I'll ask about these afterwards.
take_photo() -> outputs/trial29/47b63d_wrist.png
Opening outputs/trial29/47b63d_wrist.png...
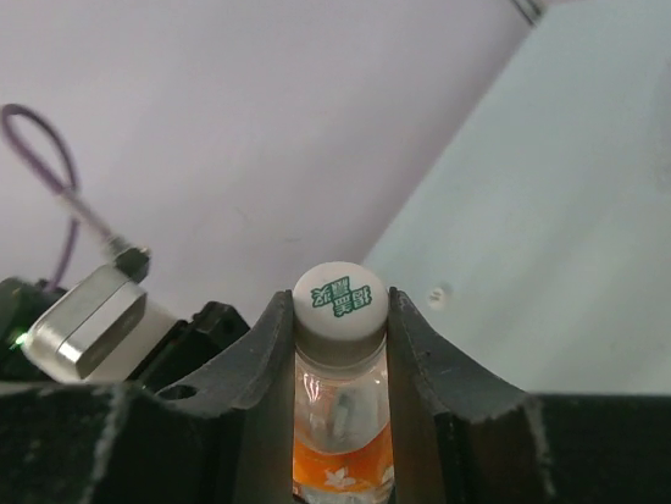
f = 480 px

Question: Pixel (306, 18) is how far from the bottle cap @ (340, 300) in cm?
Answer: 73.8 cm

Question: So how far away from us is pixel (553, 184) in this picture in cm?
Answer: 60.9 cm

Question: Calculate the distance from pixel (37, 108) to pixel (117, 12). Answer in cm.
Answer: 17.8 cm

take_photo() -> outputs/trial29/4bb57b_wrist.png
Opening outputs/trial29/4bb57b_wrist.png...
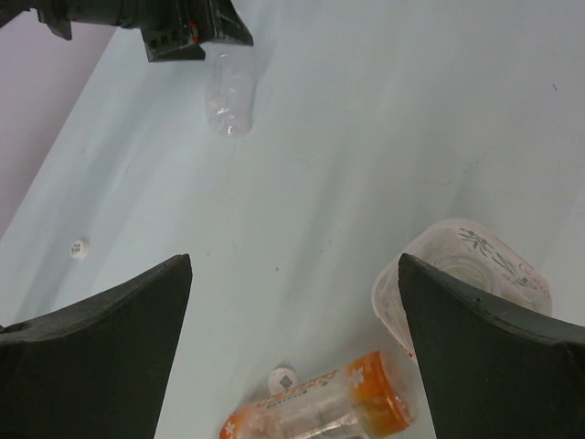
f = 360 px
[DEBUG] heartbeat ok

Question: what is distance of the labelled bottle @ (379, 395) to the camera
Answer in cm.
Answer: 28.1 cm

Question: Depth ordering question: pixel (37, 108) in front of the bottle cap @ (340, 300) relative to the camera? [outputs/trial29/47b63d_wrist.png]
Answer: no

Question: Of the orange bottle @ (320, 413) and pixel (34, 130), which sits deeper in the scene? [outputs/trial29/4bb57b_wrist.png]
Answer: pixel (34, 130)

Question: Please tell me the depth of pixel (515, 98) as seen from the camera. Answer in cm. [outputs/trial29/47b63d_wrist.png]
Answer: 77.0 cm

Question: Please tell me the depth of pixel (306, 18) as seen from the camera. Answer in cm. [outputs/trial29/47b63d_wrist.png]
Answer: 76.0 cm

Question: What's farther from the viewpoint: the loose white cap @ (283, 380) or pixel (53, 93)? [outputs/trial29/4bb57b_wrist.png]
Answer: pixel (53, 93)

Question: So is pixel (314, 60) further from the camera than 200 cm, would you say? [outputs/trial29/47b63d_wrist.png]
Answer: no

